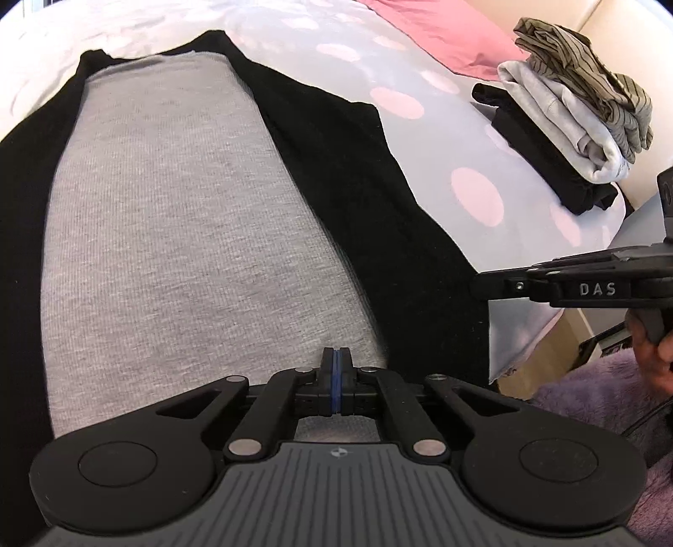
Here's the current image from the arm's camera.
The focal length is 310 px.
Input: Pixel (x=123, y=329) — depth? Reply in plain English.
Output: Maybe 139 millimeters.
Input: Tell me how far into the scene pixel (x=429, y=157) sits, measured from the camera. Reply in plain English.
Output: About 291 millimeters from the camera.
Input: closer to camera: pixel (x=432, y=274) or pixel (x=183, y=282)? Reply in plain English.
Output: That's pixel (x=183, y=282).
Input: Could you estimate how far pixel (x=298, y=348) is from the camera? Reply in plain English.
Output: Somewhere near 168 millimeters.
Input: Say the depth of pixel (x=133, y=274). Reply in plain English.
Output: 154 millimeters.
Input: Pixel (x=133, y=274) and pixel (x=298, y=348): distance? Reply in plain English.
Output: Looks like 106 millimeters.
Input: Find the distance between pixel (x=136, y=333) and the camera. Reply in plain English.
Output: It's about 141 millimeters away.
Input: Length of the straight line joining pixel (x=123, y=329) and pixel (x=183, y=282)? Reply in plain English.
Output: It's about 45 millimeters.
